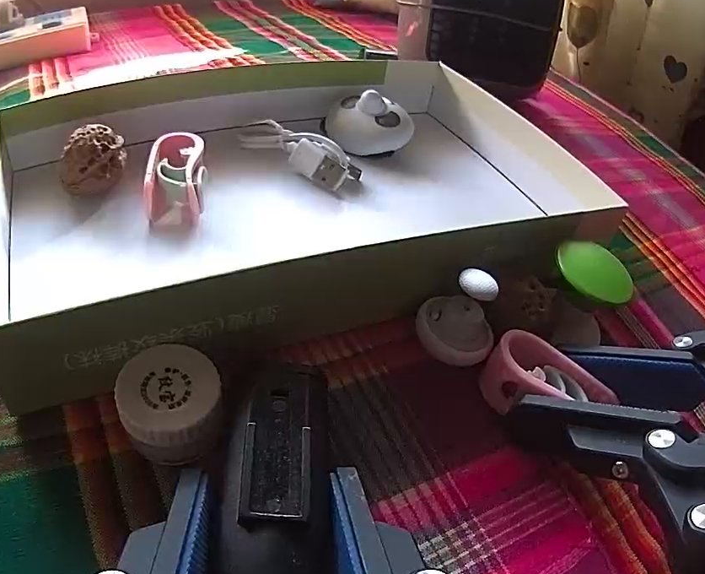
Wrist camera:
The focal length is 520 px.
range to the green box @ <266, 294>:
135 mm
farther from viewpoint the beige round cap @ <168, 399> vs pixel <121, 153>:
pixel <121, 153>
sensor-to-walnut @ <93, 159> distance:
183 mm
depth diff the white round gadget @ <371, 120> - pixel <467, 423>:
95 mm
